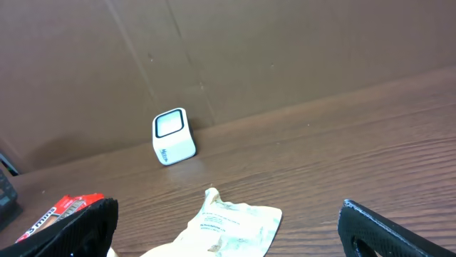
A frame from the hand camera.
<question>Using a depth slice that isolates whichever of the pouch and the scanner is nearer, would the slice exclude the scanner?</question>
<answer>yes</answer>
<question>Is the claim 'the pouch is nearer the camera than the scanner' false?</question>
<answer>no</answer>
